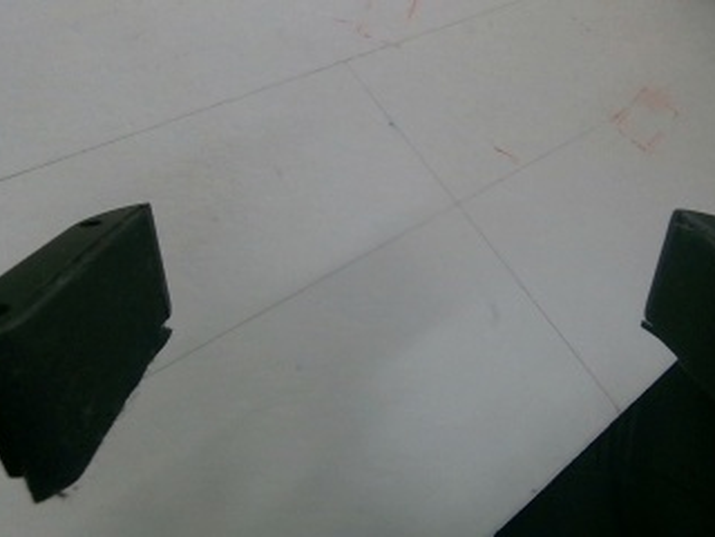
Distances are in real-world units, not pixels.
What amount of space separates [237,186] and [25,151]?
80 millimetres

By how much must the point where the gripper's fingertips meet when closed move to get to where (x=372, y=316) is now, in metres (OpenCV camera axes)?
(-0.004, 0.023, 0.079)

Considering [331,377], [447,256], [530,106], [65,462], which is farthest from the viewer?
[530,106]

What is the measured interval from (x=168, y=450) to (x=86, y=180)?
4.23 inches

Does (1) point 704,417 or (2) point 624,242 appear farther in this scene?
(2) point 624,242

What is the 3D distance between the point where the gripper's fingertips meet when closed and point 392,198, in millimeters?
107

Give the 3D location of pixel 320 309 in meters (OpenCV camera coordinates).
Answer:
(-0.014, 0.016, 0.184)

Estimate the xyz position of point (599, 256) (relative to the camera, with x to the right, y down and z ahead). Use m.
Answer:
(0.111, -0.006, 0.217)

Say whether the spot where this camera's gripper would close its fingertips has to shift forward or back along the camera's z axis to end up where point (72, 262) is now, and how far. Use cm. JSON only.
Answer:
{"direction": "back", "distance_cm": 4.0}

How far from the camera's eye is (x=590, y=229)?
0.731 ft

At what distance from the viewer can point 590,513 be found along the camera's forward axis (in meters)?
0.170

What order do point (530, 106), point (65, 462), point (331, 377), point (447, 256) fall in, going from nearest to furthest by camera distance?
point (65, 462), point (331, 377), point (447, 256), point (530, 106)

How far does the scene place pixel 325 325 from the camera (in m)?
0.181

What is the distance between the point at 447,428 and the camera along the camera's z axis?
0.569 feet

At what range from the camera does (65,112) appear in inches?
7.89

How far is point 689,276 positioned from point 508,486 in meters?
0.122

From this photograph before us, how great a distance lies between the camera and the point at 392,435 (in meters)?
0.169

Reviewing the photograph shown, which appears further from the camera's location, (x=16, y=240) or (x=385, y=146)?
(x=385, y=146)

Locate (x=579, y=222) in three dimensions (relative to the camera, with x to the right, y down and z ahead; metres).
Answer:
(0.105, -0.022, 0.223)

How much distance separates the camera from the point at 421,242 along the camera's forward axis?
204mm

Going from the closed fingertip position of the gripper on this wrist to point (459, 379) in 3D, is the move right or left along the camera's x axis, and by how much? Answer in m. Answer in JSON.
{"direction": "right", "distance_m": 0.029}

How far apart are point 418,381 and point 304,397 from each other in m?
0.042

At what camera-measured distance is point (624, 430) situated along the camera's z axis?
0.604 ft

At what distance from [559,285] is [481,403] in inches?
2.61

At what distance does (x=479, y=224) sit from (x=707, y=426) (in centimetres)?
12.2

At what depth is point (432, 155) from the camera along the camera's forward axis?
0.224 m

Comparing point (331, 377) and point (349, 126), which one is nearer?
point (331, 377)
